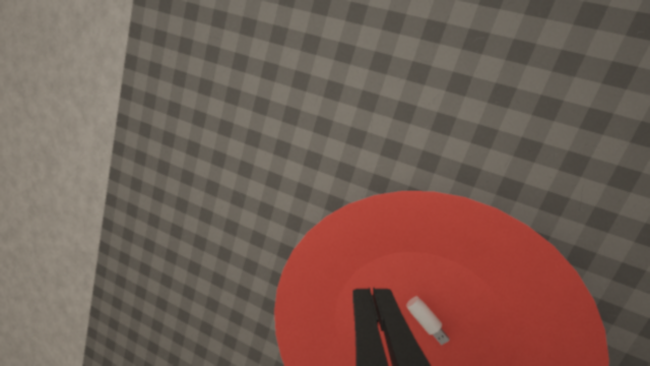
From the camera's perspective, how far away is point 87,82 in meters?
1.489

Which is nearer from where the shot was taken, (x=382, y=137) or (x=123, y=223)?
(x=382, y=137)

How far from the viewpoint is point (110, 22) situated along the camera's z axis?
4.594 feet

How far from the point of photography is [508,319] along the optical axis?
9.86 inches

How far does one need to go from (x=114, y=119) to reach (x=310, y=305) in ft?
5.180

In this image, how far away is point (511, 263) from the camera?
0.237 m

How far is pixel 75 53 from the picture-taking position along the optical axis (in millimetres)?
1485

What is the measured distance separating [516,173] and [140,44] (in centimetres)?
36.5

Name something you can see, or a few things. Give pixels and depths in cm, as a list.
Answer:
- plate (452,271): 25.8 cm
- plug (427,319): 25.7 cm

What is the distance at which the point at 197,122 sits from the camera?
314 millimetres

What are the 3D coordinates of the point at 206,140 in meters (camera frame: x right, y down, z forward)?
(-0.117, -0.042, 0.314)

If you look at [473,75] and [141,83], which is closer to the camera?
[473,75]

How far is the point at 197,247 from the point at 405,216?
0.726 feet

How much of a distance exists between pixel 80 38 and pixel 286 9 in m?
1.699

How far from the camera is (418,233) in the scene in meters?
0.256

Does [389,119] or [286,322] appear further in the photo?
[286,322]

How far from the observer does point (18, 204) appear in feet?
5.808

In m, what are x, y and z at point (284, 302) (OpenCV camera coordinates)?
(-0.037, 0.111, 0.294)
